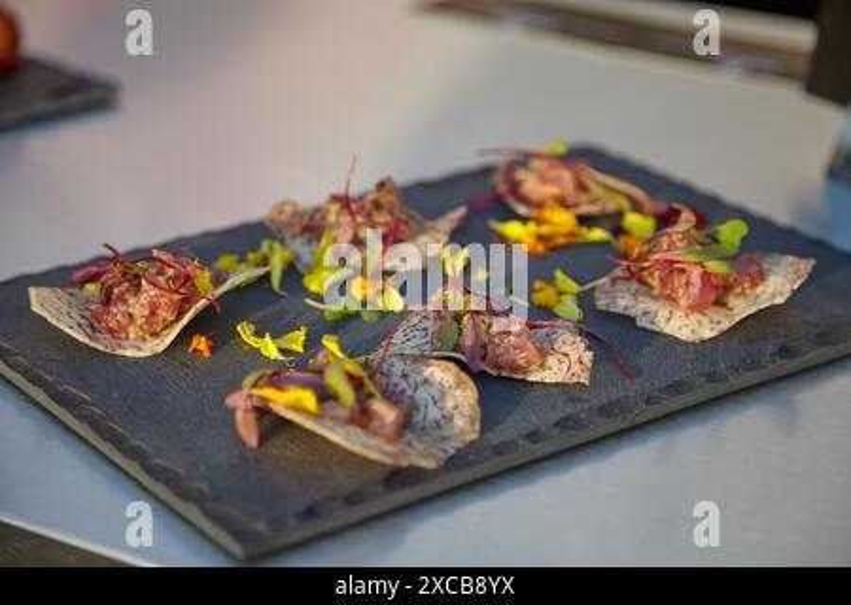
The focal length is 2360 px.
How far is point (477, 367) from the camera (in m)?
0.708
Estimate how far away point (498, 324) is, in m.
0.715
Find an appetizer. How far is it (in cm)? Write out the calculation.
Pixel: (367, 405)
Endpoints: (231, 394), (479, 414)
Size in pixels = sqrt((479 - 231)**2 + (414 - 394)**2) = 249 px
Actual size ~ 7.1 cm
Depth = focal length * actual size / size in pixels = 2360 * 7.1 / 249 = 67.3 cm
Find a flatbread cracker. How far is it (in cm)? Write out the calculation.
Pixel: (84, 331)
Endpoints: (34, 312), (267, 271)
Size in pixels = sqrt((267 - 34)**2 + (312 - 271)**2) = 237 px
Actual size ~ 7.4 cm
Depth = focal length * actual size / size in pixels = 2360 * 7.4 / 237 = 73.7 cm
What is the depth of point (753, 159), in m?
0.968
